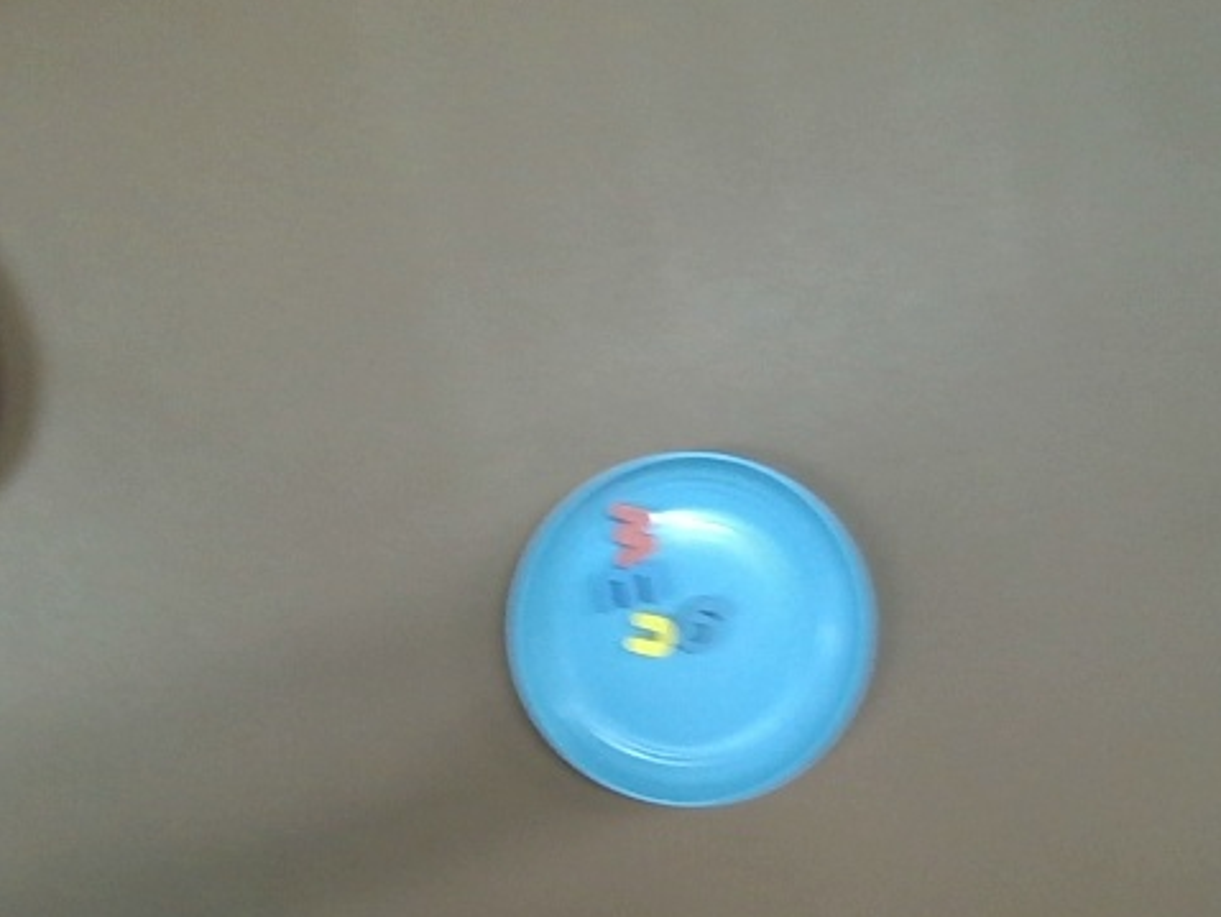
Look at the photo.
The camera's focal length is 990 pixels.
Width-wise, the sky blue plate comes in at 8.0 in.
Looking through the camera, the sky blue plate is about 22.0 in away.
